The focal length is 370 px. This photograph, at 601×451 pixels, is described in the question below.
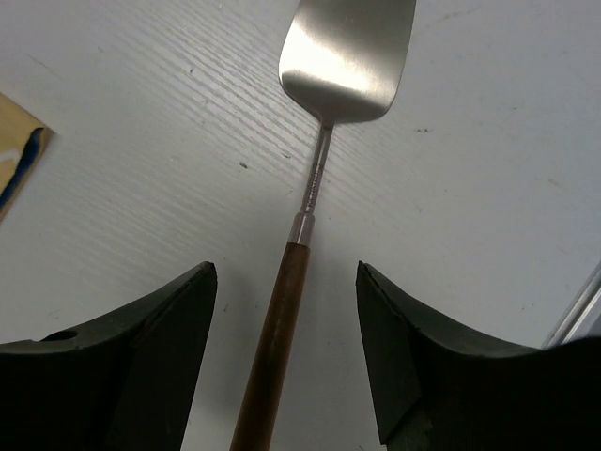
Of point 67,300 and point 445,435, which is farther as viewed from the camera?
point 67,300

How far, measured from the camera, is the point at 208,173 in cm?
18.1

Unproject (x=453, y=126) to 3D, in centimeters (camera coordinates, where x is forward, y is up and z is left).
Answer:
(18.5, 5.3, -7.7)

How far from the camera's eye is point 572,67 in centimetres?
18.5

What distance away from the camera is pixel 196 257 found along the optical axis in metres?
0.186

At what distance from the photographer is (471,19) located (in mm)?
179

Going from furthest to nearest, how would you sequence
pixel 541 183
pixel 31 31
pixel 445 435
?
pixel 541 183 > pixel 31 31 > pixel 445 435

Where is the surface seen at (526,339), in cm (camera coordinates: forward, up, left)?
(20.3, -6.0, -12.6)

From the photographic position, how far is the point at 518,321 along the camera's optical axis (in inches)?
7.91

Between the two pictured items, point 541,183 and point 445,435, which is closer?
point 445,435

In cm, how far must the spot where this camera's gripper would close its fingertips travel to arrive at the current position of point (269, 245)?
4.0

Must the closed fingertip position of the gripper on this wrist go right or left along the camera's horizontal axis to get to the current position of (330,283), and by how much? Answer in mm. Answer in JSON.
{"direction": "right", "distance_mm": 22}

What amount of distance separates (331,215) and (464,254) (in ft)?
0.244

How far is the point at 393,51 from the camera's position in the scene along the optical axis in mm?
179

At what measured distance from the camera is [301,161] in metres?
0.183

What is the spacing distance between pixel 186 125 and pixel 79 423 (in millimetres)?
144

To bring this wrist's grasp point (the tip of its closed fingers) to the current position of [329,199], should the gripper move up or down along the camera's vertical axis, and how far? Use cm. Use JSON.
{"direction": "up", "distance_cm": 3.2}

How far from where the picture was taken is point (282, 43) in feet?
0.577

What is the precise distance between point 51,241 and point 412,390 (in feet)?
0.594

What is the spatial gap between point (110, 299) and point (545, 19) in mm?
259

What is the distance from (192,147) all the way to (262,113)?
0.126 feet

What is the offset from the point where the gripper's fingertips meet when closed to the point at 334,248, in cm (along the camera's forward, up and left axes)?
(4.0, 0.8, -2.4)

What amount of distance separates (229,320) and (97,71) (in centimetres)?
13.7

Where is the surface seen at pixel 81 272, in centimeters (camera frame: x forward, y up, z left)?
(18.2, -2.0, 11.0)

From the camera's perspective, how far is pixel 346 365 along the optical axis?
0.198 metres

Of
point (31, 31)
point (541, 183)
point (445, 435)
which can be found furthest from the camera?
point (541, 183)
